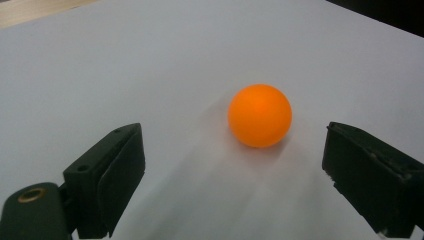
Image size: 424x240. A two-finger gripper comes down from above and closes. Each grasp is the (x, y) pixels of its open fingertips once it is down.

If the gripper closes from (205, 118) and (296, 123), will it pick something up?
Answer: Yes

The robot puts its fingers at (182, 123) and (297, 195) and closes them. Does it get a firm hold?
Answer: No

